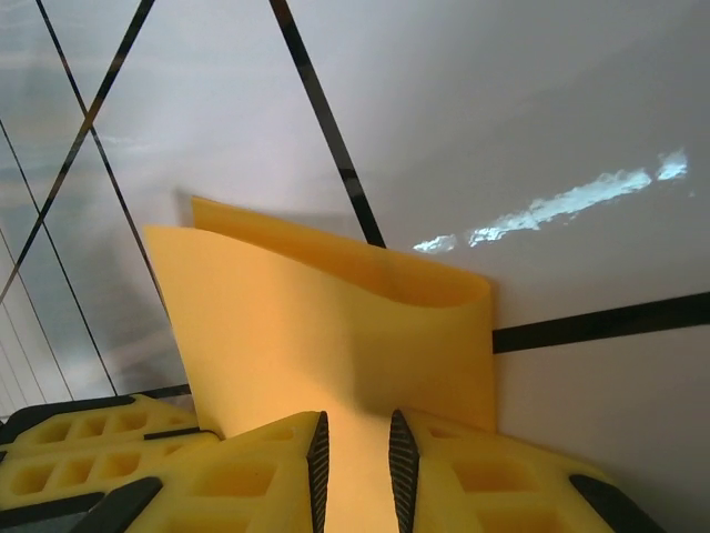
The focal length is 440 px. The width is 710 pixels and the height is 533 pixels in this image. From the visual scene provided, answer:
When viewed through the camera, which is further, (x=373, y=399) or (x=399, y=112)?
(x=373, y=399)

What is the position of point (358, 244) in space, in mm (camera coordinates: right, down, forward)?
(1, -5, 86)

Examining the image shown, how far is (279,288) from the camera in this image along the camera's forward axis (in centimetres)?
10.4

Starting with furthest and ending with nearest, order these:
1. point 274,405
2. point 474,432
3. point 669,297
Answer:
point 274,405 → point 474,432 → point 669,297

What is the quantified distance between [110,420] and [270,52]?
134mm

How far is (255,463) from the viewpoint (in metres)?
0.068

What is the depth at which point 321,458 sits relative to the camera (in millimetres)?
79

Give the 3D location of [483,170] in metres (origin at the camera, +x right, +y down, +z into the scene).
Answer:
(0.019, -0.015, 0.066)

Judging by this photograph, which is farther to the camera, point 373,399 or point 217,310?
point 217,310

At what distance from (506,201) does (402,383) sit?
4.3 cm

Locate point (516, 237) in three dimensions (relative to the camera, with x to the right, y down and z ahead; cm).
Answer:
(2.4, -0.5, 6.6)

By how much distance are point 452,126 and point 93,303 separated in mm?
199

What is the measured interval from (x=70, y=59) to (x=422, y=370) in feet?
0.510

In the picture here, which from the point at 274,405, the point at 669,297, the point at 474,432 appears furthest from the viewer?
the point at 274,405

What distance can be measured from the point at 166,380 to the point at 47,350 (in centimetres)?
19.0

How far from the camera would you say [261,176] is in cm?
10.0

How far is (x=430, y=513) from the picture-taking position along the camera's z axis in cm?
6.2

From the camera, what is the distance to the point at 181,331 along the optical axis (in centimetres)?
14.0

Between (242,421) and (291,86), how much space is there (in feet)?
0.325

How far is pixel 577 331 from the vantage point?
0.064 metres

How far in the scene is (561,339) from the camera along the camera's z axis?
0.216ft

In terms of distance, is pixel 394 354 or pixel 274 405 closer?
pixel 394 354

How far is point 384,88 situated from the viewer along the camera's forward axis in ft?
0.240
